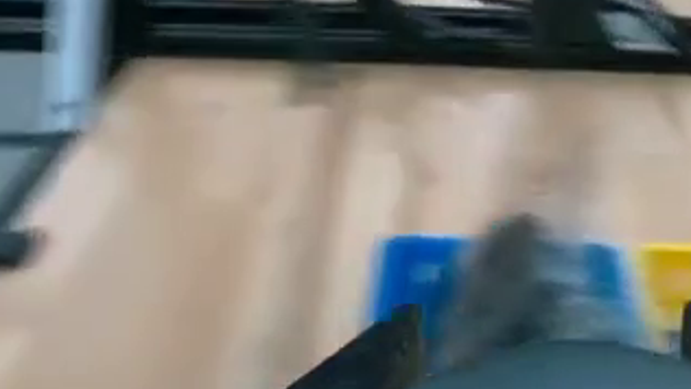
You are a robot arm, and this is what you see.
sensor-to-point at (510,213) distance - 43.0 centimeters
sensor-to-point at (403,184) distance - 45.9 centimeters
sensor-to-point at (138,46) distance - 60.5 centimeters
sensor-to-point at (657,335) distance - 27.1 centimeters
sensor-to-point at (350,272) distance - 39.8 centimeters
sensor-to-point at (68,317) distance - 38.7 centimeters
